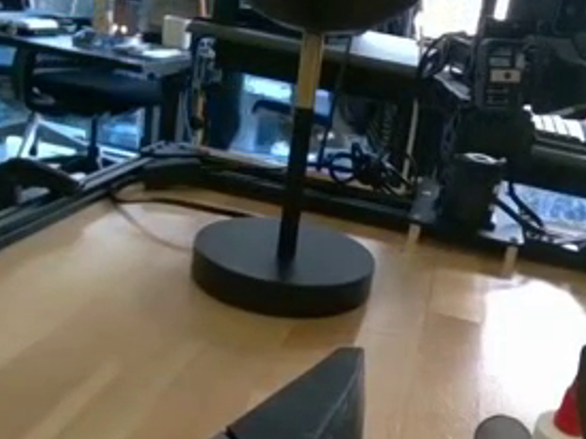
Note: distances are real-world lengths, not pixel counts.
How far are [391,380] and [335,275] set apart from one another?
116 mm

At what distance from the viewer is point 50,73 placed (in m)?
2.680

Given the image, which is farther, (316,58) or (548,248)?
(548,248)

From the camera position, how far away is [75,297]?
0.528 meters

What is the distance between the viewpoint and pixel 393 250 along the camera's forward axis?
0.717 metres

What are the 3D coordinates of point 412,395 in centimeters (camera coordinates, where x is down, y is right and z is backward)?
(11.9, 8.1, -45.7)

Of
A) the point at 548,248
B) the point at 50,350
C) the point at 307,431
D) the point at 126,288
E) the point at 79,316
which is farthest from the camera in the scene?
the point at 548,248

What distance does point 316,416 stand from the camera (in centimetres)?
7.7

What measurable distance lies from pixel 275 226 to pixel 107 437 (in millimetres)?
305

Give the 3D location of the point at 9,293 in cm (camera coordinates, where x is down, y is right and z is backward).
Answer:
(5.3, -20.0, -52.2)

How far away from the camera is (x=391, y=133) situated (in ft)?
3.747

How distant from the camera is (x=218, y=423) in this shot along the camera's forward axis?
0.404 metres

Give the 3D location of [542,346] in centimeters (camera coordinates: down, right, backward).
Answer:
(10.5, 20.8, -54.9)

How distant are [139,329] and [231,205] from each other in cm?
29.3

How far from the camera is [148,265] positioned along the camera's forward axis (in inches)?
23.56

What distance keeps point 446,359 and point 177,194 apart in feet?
1.245

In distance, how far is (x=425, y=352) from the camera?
20.29 inches

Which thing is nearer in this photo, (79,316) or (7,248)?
(79,316)

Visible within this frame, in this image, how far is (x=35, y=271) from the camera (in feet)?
1.830

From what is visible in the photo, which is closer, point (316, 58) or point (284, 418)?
point (284, 418)

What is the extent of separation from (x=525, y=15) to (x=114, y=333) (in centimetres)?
43.7

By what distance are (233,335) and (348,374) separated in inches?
16.64

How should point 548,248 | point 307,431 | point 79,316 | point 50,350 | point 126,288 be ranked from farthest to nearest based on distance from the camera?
point 548,248, point 126,288, point 79,316, point 50,350, point 307,431
